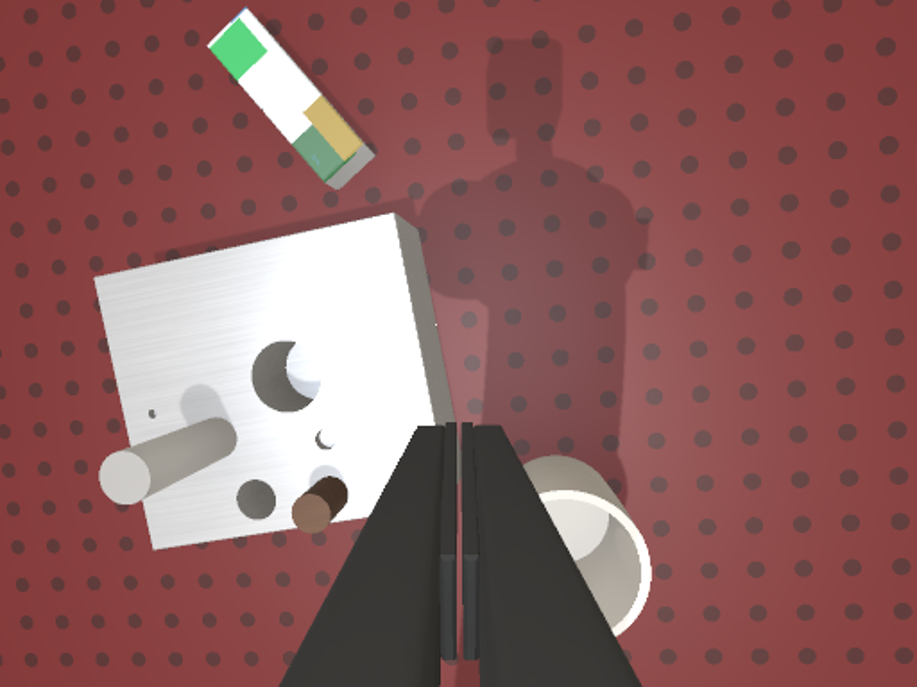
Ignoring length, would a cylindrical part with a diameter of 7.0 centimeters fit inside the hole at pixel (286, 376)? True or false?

False

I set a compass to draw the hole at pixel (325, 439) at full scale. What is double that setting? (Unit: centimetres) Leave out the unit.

1.0

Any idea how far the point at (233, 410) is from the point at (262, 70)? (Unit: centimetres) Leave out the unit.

17.2

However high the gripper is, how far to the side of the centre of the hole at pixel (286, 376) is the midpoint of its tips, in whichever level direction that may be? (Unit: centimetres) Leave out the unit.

9.7

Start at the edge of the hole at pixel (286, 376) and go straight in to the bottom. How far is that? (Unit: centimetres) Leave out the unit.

4.0

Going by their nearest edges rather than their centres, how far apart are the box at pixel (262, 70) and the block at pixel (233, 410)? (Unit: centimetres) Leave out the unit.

3.0

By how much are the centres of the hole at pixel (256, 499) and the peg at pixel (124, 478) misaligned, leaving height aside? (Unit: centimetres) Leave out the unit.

3.5

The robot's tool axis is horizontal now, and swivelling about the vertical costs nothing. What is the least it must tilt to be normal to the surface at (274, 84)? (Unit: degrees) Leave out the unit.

90

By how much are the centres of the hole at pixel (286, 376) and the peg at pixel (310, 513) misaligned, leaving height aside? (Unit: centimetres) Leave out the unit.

5.8

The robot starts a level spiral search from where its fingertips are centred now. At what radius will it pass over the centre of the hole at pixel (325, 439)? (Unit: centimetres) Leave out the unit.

8.6

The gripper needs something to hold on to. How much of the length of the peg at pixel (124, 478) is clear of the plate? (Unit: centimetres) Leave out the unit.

6.4

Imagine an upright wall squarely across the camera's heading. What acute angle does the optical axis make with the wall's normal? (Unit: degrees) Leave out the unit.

83

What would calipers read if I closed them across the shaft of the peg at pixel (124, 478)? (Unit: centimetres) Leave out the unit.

2.0

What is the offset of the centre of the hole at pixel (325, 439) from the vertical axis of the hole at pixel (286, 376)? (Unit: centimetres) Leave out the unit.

3.4

